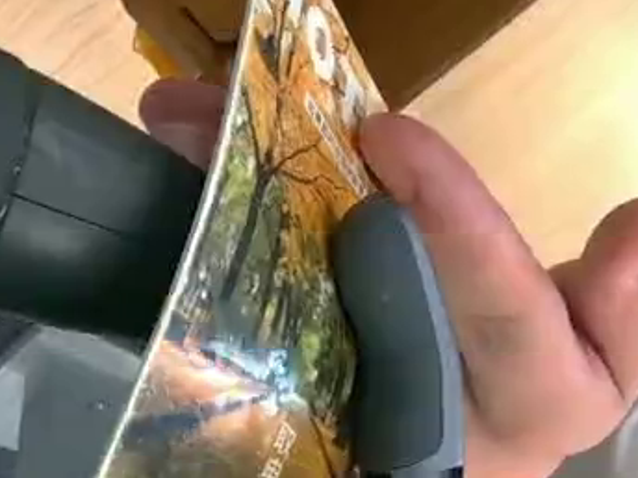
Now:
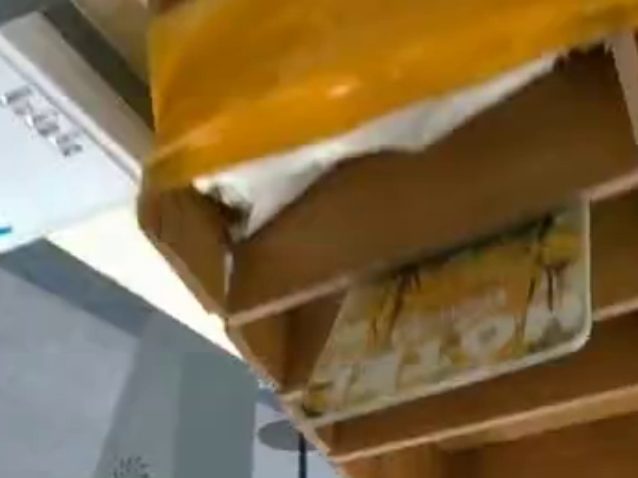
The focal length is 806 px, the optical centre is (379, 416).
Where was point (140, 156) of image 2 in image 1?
out of view
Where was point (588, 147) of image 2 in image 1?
out of view
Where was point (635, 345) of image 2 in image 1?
out of view
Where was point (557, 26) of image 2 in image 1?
out of view
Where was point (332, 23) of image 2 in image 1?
out of view
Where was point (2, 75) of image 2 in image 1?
out of view
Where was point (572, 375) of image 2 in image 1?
out of view
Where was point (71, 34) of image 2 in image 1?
out of view
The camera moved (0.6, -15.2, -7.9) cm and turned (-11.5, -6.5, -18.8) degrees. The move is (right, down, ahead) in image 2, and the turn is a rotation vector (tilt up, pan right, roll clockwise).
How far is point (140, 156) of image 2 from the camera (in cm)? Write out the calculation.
Same point in image 1: out of view, so can't triangulate
Estimated depth ≈ 21.0 cm
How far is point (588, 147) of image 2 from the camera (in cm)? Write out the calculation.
Same point in image 1: out of view, so can't triangulate
Estimated depth ≈ 15.1 cm
